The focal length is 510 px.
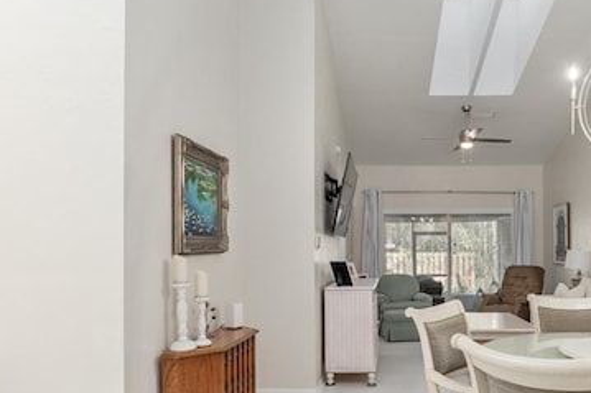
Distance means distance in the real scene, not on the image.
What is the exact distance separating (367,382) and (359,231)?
14.3ft

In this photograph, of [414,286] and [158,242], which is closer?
[158,242]

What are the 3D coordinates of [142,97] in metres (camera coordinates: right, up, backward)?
(-0.72, 0.47, -2.70)

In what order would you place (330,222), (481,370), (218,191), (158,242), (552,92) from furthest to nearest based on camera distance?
(552,92)
(330,222)
(218,191)
(158,242)
(481,370)

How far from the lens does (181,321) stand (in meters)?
2.78

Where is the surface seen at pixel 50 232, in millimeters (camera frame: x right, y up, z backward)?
(-1082, -180, -2517)

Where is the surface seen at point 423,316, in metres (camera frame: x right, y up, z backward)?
(0.64, -0.60, -2.41)

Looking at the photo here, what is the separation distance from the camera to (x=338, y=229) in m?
5.69

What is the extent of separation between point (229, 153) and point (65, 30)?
161cm

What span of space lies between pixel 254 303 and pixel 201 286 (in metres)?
1.35

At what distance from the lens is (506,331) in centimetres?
362

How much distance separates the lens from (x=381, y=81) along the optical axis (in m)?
6.38

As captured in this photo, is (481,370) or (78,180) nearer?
(481,370)

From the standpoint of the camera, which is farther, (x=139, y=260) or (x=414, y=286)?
(x=414, y=286)

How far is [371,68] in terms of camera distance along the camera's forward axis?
6155 millimetres

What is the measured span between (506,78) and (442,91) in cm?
83

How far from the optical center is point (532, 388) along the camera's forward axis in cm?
135

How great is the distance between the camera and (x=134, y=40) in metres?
2.65

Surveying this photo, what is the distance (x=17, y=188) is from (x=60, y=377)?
880 millimetres

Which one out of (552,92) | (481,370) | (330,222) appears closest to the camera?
(481,370)

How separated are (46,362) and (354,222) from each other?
6513 millimetres

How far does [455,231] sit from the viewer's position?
8.61m

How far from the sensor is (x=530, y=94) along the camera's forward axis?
630 cm
